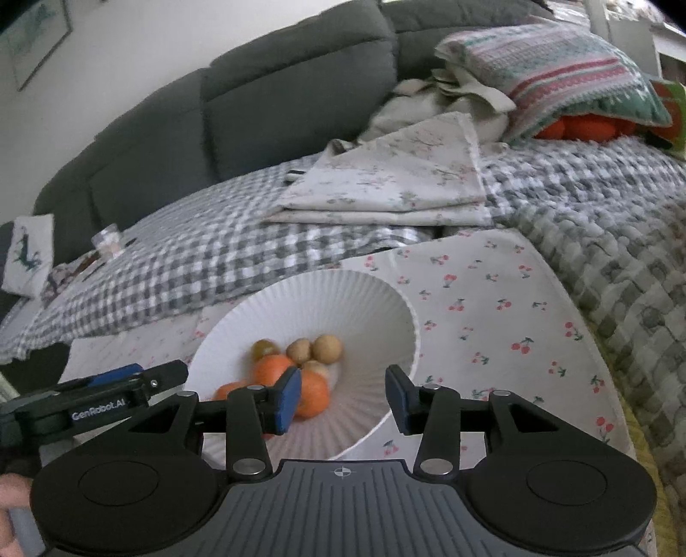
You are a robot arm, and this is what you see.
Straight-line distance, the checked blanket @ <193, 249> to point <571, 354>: 50.8 cm.
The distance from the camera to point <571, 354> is 18.7 cm.
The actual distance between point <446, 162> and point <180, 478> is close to 46.7 cm.
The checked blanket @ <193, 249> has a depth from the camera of 46.9 cm.
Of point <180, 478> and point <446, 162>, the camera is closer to point <180, 478>.
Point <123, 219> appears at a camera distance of 92.9 cm.
